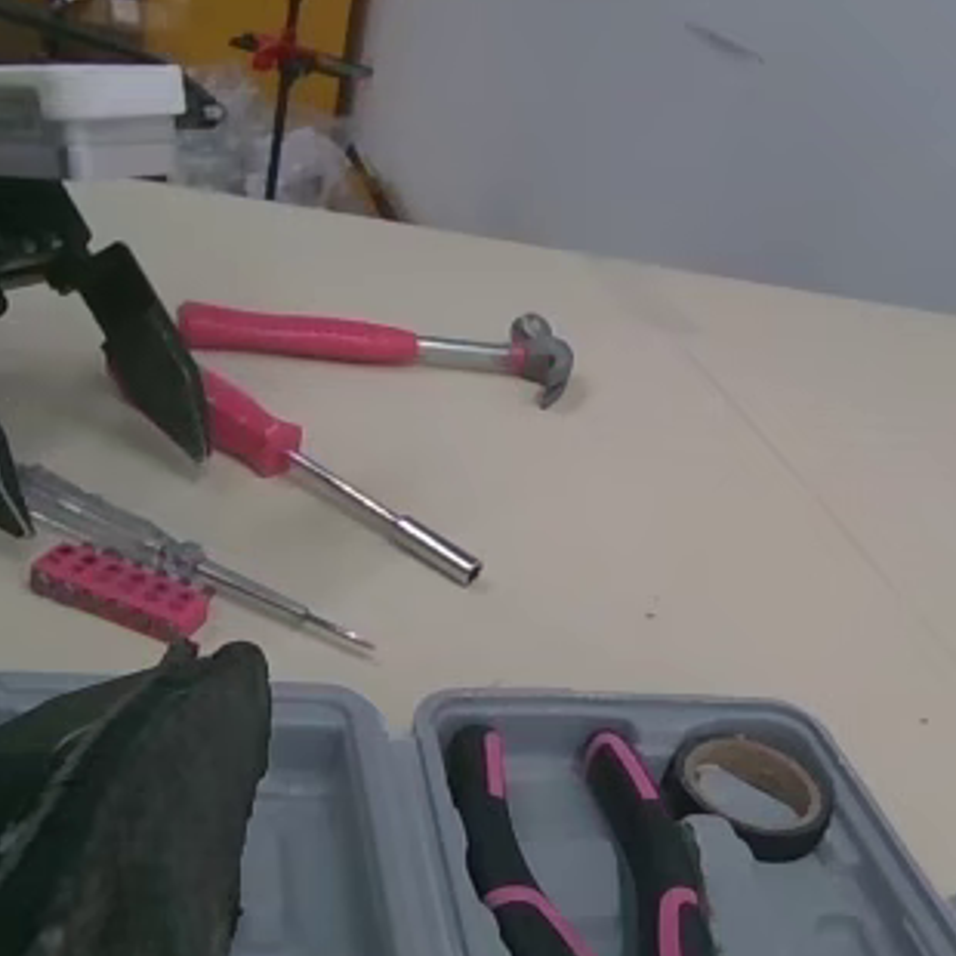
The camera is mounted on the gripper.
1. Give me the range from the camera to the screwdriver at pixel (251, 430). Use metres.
0.415
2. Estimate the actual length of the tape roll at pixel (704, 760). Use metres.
0.043
